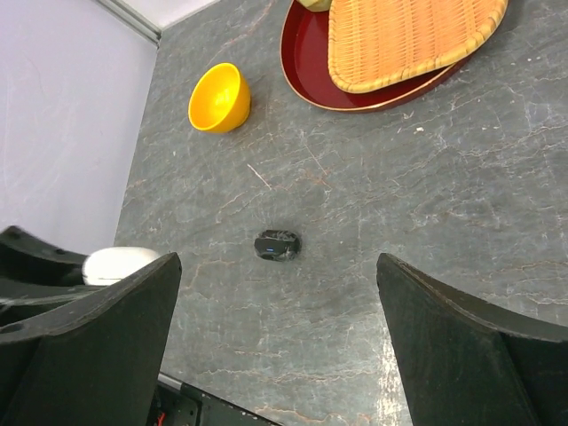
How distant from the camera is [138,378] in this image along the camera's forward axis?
0.349 ft

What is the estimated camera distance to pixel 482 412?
0.242 ft

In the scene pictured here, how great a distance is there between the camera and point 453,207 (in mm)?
349

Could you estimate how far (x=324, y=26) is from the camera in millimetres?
505

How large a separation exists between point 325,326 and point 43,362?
0.36 m

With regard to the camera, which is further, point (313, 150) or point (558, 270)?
point (313, 150)

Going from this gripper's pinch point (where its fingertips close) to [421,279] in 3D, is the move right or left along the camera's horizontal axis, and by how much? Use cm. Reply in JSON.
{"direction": "right", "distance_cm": 4.6}

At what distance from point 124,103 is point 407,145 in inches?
27.23

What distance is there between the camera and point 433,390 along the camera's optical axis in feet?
0.31

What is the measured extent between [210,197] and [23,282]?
0.34 meters

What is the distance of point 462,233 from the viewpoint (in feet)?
1.11

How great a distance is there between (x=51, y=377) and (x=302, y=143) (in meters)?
0.44

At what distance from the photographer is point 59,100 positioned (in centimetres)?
70.3

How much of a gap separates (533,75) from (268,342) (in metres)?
0.41

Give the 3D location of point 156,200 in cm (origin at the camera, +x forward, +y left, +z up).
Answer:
(66.0, 23.9, 2.6)

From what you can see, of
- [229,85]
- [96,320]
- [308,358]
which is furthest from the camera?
[229,85]

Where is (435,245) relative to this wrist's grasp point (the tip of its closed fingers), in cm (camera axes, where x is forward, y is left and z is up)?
(20.1, -15.7, -1.1)

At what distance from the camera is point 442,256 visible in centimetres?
34.3

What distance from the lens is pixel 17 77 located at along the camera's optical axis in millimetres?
648

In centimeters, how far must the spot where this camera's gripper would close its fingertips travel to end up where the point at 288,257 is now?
29.0

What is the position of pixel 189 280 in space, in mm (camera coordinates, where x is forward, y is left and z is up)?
(552, 148, -105)

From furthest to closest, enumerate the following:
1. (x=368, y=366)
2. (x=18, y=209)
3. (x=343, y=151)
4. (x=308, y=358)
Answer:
(x=18, y=209)
(x=343, y=151)
(x=308, y=358)
(x=368, y=366)

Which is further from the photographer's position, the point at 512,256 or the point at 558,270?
the point at 512,256

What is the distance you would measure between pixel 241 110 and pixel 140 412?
46.7 cm

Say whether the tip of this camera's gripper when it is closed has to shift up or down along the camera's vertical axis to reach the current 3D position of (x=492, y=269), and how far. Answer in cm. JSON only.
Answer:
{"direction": "down", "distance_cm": 3.0}

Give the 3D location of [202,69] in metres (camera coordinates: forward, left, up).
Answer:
(0.674, 0.155, 0.281)
